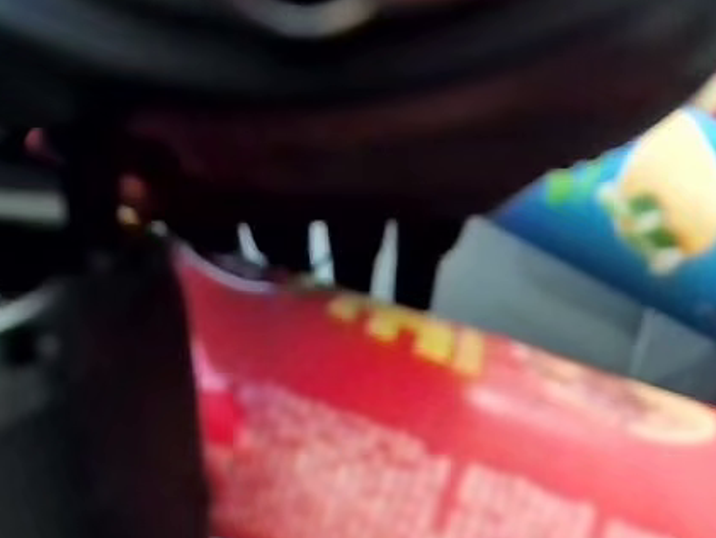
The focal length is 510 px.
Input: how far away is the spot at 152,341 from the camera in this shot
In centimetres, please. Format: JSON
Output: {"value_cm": 6.3}
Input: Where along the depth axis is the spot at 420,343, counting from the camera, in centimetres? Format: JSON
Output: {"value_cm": 9.2}
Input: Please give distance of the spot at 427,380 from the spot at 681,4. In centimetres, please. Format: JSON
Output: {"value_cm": 5.8}
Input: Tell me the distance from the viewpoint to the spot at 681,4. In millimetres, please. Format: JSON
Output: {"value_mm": 56}
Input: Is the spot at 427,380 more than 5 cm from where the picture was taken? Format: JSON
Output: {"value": true}
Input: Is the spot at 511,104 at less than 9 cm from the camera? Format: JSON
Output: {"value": true}
